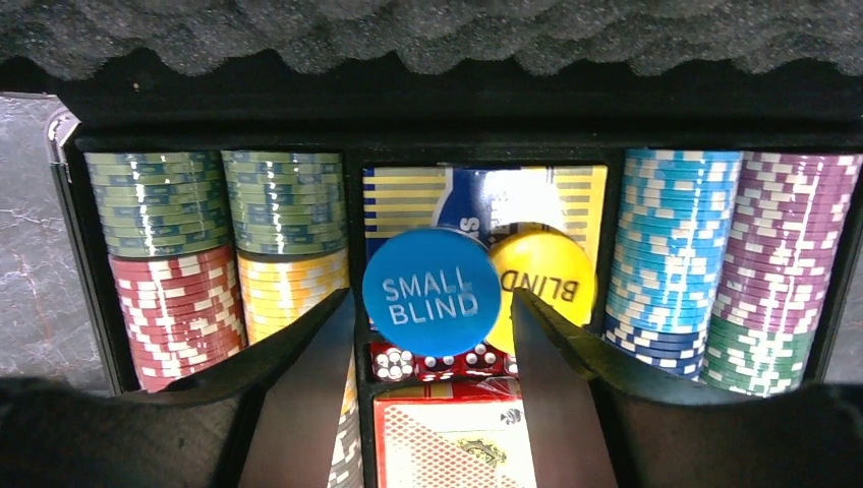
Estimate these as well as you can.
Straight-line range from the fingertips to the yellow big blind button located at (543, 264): 4 cm.
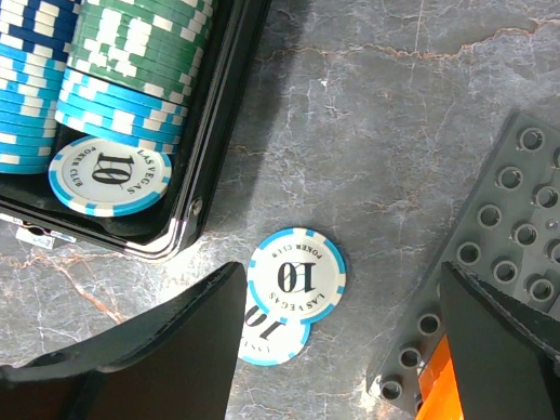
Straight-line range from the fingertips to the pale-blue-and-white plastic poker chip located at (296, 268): 5 cm.
